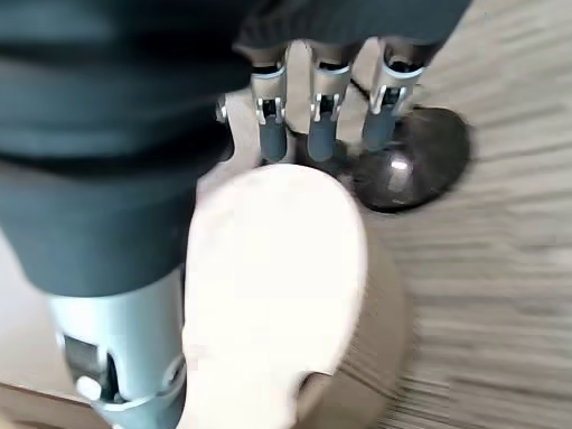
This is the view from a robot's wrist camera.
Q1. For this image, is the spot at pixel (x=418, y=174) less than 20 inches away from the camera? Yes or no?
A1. no

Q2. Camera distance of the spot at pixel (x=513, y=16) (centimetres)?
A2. 108.8 centimetres

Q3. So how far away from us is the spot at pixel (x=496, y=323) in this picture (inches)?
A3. 26.0 inches

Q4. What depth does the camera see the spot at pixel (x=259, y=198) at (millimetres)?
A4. 779 millimetres

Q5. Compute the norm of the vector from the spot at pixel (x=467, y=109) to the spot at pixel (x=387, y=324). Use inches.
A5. 25.8 inches

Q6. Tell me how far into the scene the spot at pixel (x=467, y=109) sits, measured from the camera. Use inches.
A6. 38.5 inches

